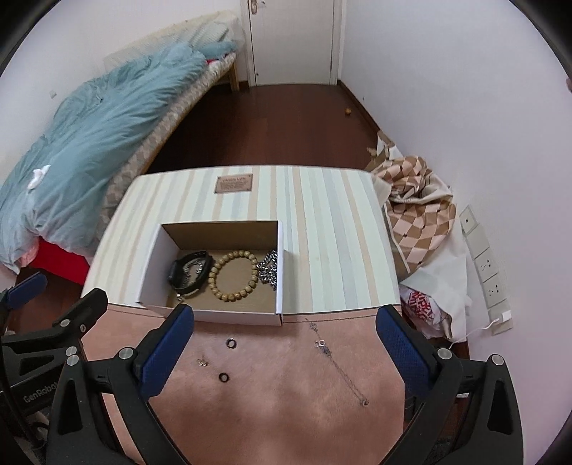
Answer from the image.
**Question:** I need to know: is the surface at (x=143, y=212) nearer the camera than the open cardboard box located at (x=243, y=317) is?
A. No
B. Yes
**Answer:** A. No

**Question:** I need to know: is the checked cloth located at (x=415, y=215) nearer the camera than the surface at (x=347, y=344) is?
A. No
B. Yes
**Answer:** A. No

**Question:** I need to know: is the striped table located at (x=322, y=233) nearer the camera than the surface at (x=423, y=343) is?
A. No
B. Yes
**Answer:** A. No

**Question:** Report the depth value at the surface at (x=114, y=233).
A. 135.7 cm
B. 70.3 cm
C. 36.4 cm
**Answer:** C. 36.4 cm

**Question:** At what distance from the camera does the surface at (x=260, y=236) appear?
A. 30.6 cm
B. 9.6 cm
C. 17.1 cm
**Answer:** A. 30.6 cm

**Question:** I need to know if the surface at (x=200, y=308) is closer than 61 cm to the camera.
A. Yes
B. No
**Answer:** A. Yes

